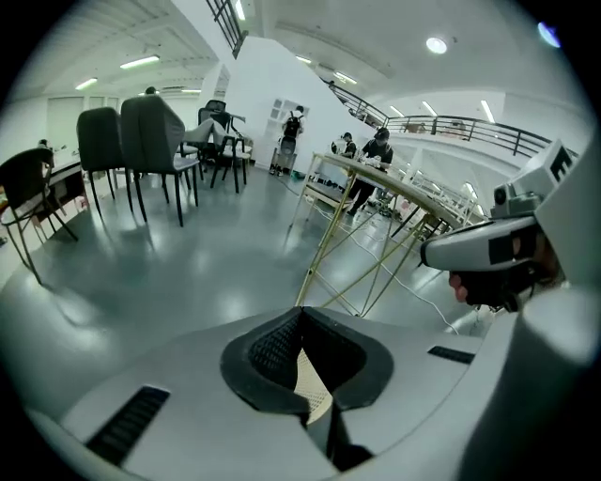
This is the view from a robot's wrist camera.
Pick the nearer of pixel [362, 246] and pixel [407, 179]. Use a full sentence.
Of pixel [407, 179] and pixel [362, 246], the one nearer the lens is pixel [362, 246].

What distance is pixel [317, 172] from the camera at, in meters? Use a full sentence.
Pixel [317, 172] has a depth from the camera of 2.27 metres.

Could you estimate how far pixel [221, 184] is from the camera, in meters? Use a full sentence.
Along the camera's viewing axis, pixel [221, 184] is 1.81 metres out.

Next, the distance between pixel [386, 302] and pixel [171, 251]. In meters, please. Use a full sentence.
The straight-line distance between pixel [386, 302] and pixel [171, 251] is 1.58 metres.

